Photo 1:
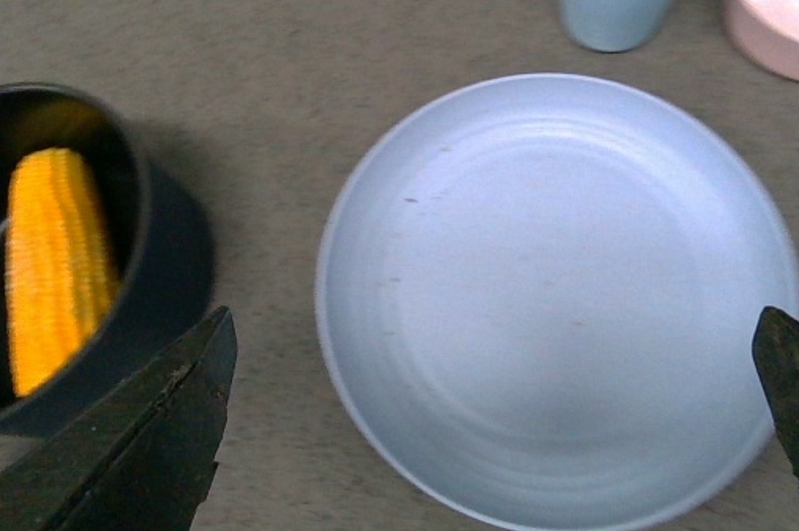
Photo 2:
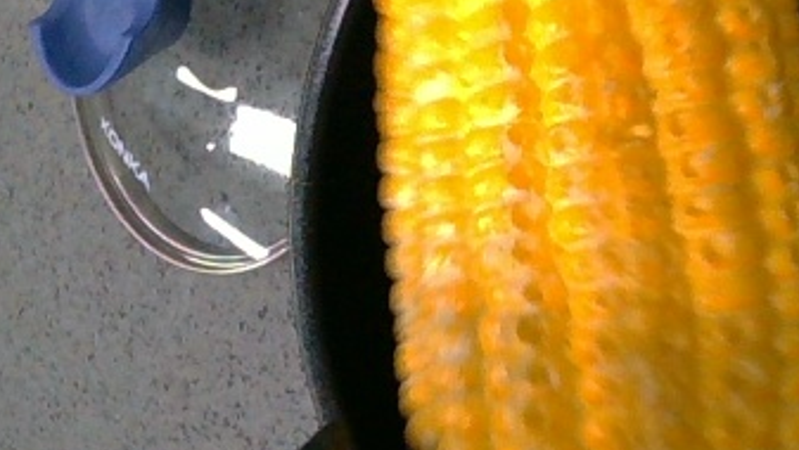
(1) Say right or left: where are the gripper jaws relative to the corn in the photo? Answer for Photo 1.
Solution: right
